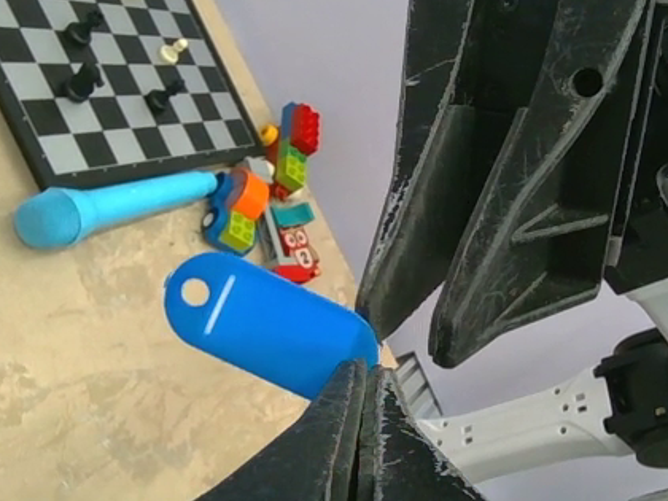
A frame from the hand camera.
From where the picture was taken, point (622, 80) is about 177 mm away.
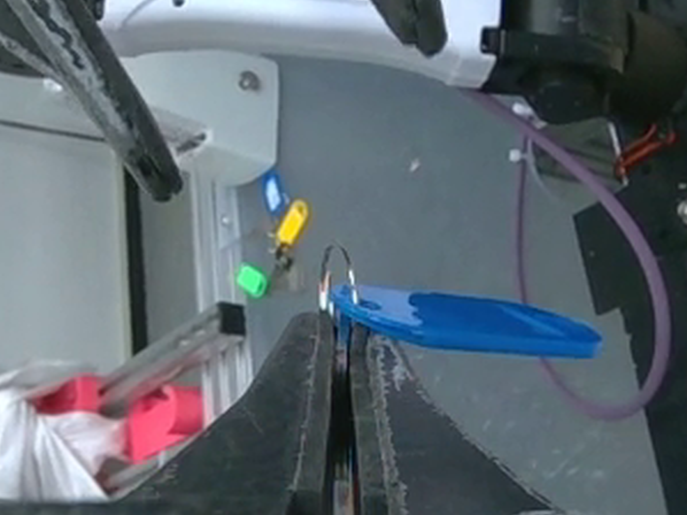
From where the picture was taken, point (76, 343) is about 2752 mm away.
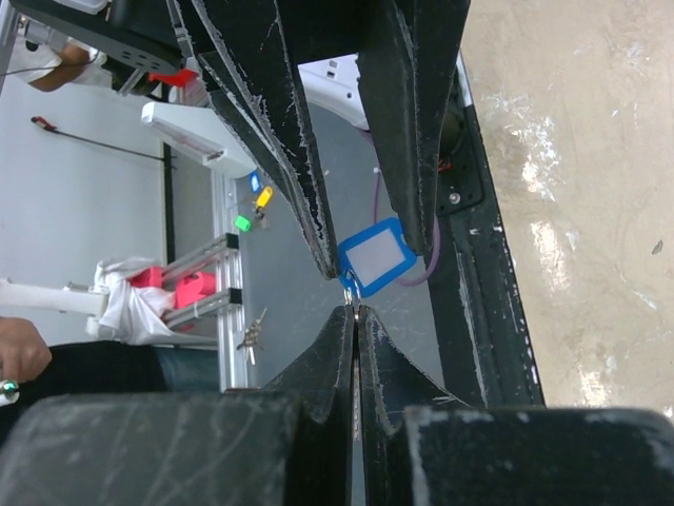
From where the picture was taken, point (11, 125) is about 2375 mm away.
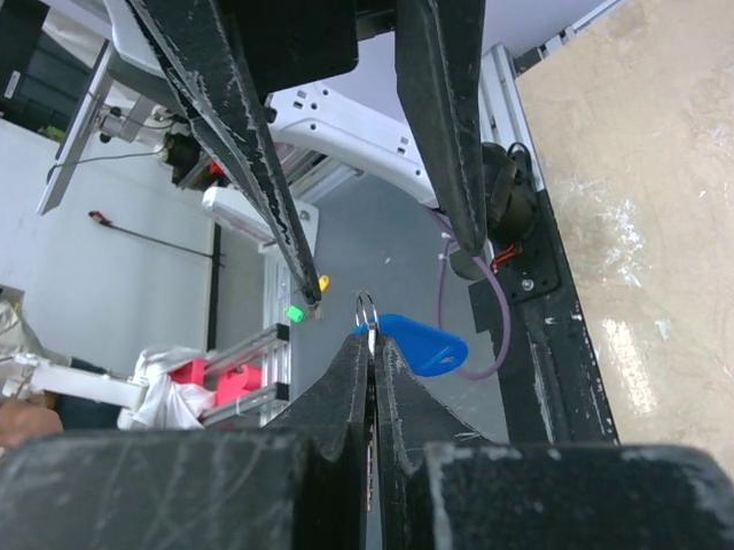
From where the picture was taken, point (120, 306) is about 2539 mm away.
